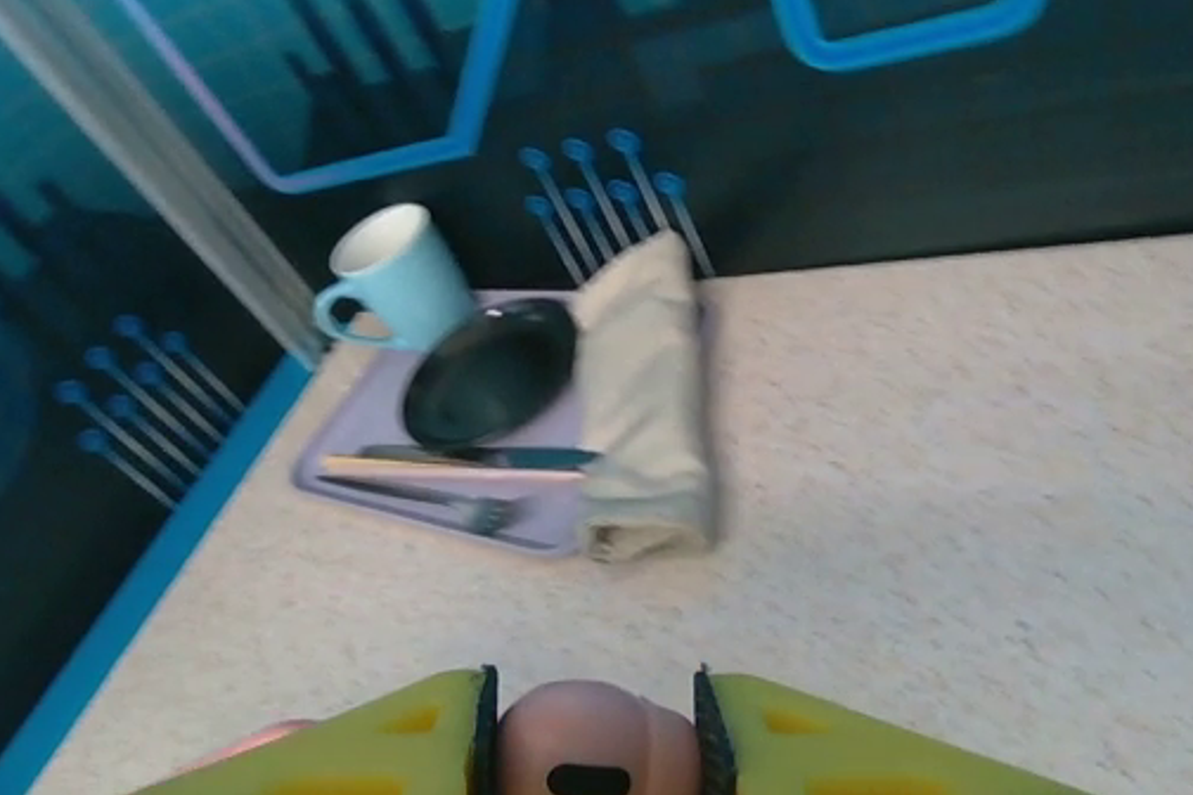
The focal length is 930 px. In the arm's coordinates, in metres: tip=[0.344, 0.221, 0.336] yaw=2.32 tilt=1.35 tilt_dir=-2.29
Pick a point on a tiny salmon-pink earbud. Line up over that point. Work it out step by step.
Tiny salmon-pink earbud: at (576, 758)
Going straight down, the gripper lands at: (599, 722)
Offset right in the image: about 0.000 m
Offset up in the image: about -0.007 m
Image right, in the arm's axes = (cos(yaw), sin(yaw)) = (cos(2.32), sin(2.32)) = (-0.681, 0.732)
Image up, in the arm's axes = (-sin(yaw), cos(yaw)) = (-0.732, -0.681)
Move = offset right * image right + offset up * image up = 0.000 * (-0.681, 0.732) + (-0.007) * (-0.732, -0.681) = (0.005, 0.005) m
Target = tip + move = (0.344, 0.221) + (0.005, 0.005) = (0.349, 0.226) m
Distance to move = sqrt(0.005^2 + 0.005^2) = 0.007 m
Already lined up (within 0.02 m)? 0.007 < 0.02, so yes
